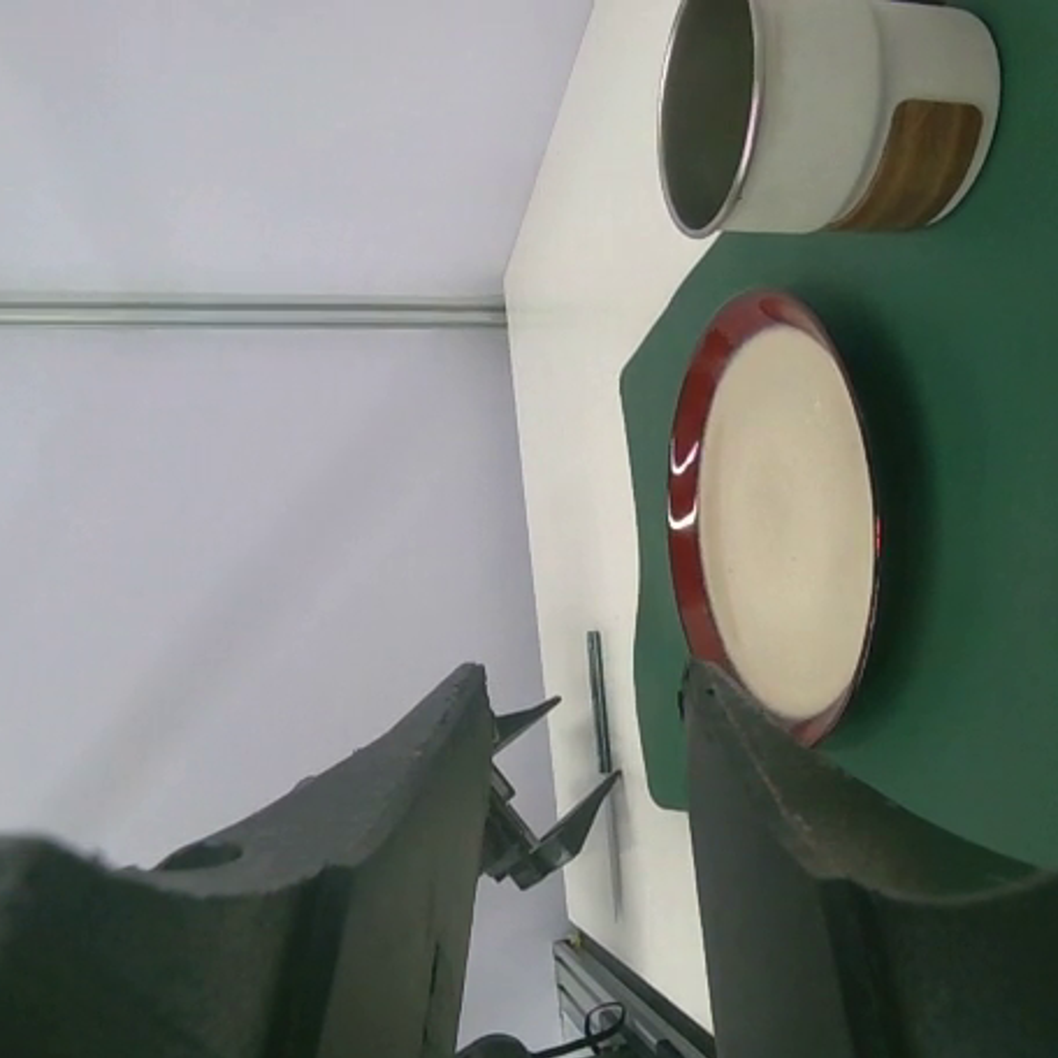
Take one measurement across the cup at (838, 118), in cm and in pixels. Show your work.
True span ~ 10.5 cm
Opposite edges: (660, 118), (996, 118)
Span in pixels = 996 - 660 = 336 px
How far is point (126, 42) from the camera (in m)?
0.640
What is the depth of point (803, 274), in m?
0.383
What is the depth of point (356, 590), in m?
1.002
